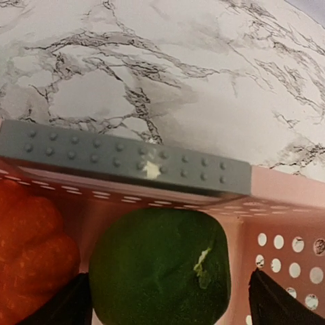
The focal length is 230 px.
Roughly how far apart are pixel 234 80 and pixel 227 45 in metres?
0.039

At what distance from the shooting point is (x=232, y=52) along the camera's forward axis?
0.190m

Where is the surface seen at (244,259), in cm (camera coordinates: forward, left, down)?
(14.4, -5.8, 6.8)

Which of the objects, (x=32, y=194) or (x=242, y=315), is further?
(x=242, y=315)

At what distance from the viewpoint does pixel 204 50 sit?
0.596 feet

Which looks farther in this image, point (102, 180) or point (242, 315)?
point (242, 315)

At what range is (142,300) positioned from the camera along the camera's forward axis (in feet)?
0.252

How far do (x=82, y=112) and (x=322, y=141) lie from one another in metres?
0.231

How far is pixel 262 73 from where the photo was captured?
0.639 ft

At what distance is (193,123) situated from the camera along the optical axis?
0.165 metres

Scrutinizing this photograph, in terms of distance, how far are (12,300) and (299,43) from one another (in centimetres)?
35.1

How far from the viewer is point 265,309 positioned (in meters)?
0.071

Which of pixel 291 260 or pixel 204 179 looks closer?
pixel 204 179

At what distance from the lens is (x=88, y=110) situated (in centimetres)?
14.7

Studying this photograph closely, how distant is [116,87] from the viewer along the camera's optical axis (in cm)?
15.5

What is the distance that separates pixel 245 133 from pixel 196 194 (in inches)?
4.66

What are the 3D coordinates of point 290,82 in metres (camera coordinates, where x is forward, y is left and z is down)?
(0.205, -0.134, -0.085)
